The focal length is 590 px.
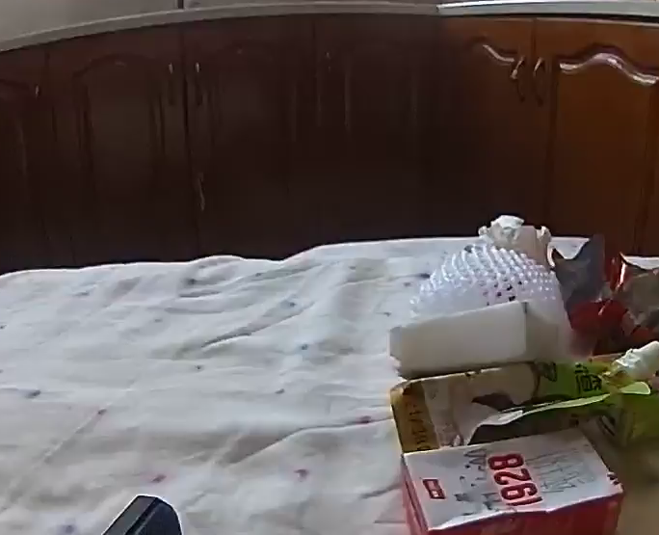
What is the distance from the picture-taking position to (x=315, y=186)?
5.463 feet

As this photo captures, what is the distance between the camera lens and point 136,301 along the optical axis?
18.42 inches

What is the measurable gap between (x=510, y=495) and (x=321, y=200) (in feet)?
4.916

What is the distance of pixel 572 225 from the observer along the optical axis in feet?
3.957

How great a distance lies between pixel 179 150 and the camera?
4.949 feet

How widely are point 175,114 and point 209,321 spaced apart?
46.45 inches

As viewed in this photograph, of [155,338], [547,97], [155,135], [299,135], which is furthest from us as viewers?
[299,135]

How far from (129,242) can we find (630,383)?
1.458m

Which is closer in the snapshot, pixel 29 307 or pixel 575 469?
pixel 575 469

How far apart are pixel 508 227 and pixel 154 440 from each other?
26.3 centimetres

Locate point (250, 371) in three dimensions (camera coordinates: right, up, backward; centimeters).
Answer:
(-4.9, -6.3, -36.2)

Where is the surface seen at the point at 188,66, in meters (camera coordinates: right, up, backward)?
(-0.372, 0.516, -1.446)

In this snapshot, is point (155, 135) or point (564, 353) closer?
point (564, 353)

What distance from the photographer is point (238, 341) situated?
0.398 meters

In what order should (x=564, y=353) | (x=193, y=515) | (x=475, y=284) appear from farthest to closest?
(x=475, y=284)
(x=564, y=353)
(x=193, y=515)

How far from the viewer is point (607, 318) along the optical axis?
1.007 feet

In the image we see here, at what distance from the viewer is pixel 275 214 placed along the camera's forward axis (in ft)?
5.421

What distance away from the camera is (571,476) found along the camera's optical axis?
0.705 feet

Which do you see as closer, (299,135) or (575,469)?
(575,469)

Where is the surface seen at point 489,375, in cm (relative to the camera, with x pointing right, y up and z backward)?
(7.5, -5.0, -26.7)

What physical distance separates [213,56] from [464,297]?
133.2cm

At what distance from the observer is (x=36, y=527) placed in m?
0.239

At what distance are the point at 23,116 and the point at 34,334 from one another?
115.5 centimetres
